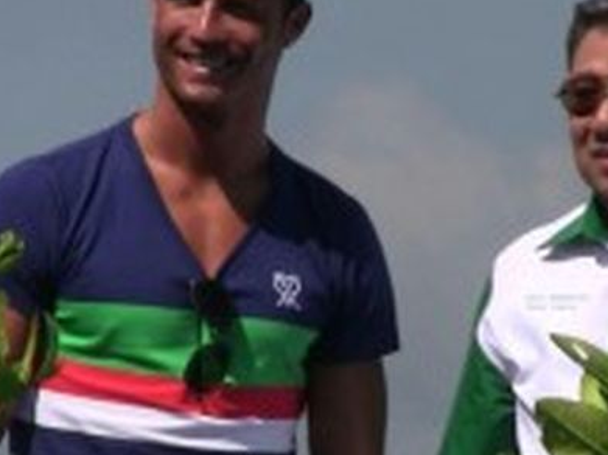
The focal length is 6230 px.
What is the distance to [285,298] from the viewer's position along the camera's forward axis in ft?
41.9

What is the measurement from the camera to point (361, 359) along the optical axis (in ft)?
42.9

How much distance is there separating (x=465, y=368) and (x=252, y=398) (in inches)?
39.2

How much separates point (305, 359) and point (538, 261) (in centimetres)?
65

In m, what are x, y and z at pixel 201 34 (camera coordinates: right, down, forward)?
(-0.20, -0.38, 12.38)

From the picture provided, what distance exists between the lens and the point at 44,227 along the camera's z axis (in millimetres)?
12450

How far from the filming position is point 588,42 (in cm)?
1288

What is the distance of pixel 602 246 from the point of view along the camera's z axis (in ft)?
43.2

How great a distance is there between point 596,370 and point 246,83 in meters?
8.21

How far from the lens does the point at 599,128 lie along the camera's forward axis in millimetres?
12404

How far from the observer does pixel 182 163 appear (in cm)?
1283

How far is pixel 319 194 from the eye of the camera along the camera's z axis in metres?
13.2

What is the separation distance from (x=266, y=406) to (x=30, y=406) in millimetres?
586

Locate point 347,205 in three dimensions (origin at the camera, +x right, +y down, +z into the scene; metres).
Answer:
(0.09, -0.05, 13.23)

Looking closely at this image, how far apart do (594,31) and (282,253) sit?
799mm

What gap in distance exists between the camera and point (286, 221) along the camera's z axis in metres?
13.0

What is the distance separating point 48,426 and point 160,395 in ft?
0.79

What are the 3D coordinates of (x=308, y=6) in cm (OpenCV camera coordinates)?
(1, -46, 1304)
